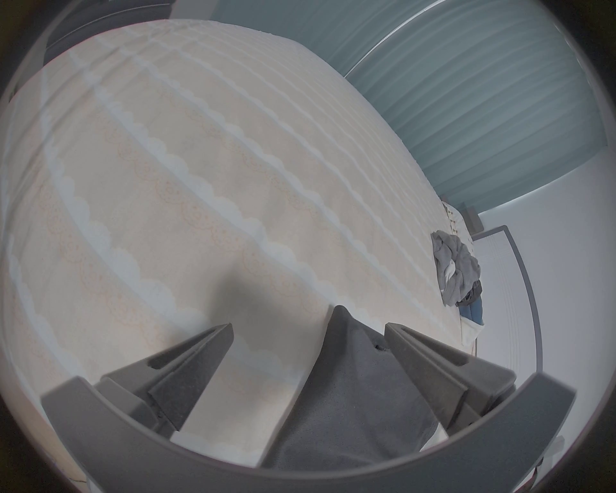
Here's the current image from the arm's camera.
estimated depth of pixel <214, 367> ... 66 mm
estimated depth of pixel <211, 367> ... 64 mm
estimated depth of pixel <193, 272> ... 93 mm
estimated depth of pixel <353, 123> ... 364 mm
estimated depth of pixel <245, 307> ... 106 mm
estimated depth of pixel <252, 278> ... 115 mm
